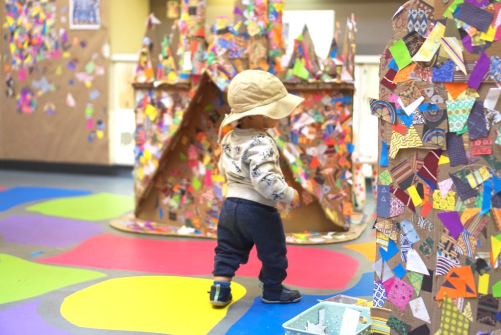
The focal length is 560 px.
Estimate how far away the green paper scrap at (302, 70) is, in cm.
367.4
